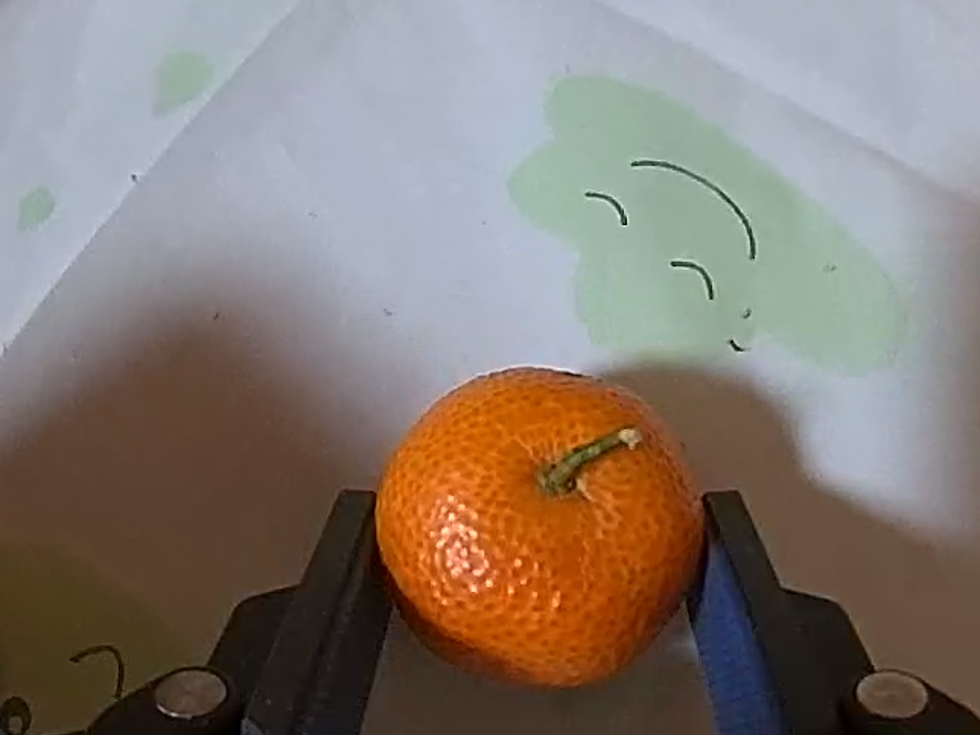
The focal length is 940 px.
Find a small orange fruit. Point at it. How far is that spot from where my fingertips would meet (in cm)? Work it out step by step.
Where the fingertips would meet: at (545, 524), depth ≈ 12.9 cm
Small orange fruit: at (536, 505), depth ≈ 9.8 cm
Forward = object depth - fingertip depth = 9.8 - 12.9 = -3.1 cm
Right of the fingertips ≈ -0.1 cm
Down from the fingertips ≈ -1.1 cm
Distance = √(forward² + right² + down²) = √((-3.1)² + (-0.1)² + (-1.1)²) = 3.3 cm
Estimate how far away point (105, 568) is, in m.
0.124
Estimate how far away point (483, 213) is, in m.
0.151
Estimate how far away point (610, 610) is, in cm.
9.7
